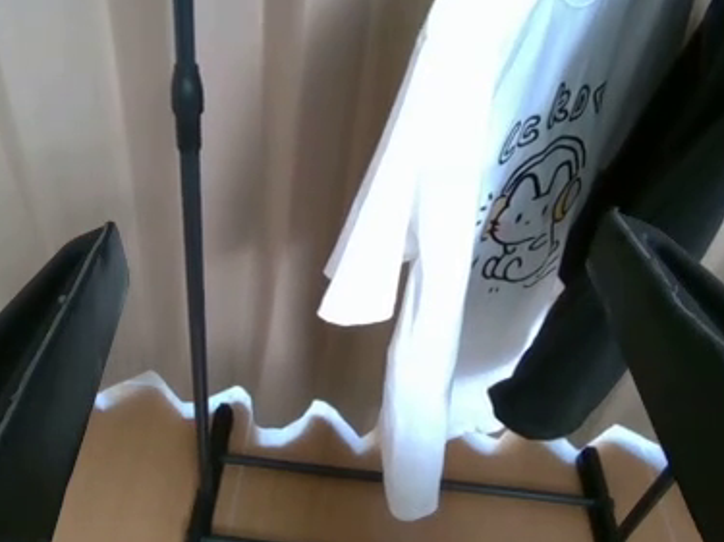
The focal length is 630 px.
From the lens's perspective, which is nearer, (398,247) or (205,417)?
(398,247)

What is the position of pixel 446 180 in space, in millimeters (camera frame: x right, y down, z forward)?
(64, -70, 488)

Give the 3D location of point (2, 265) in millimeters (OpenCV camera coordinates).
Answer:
(-685, -12, 1146)

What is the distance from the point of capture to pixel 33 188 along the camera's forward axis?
992 mm

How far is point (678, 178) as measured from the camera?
45.1 cm

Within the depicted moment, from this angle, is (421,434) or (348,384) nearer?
(421,434)

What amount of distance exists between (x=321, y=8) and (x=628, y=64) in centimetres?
35.2

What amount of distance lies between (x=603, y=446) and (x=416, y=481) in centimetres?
75.1

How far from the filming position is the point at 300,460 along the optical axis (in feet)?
4.313

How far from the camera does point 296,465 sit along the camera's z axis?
1274mm

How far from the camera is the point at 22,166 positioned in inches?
37.99

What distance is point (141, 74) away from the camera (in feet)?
2.770

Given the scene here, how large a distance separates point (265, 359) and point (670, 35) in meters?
0.858

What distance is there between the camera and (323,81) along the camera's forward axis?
2.696 feet

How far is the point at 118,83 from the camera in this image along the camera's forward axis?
2.810 ft

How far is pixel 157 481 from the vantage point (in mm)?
1229

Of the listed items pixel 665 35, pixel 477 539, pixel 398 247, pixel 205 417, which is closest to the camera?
pixel 398 247

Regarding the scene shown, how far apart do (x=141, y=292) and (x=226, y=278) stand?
18.6 cm

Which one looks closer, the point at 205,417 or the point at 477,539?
the point at 205,417

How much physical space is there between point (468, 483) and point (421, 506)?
1.439ft

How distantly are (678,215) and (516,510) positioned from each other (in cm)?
94.8

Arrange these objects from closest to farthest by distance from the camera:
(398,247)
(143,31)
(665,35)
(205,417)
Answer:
(398,247) < (665,35) < (143,31) < (205,417)

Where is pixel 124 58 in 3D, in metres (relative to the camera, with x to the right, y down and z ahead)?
(-0.323, -0.290, 0.828)
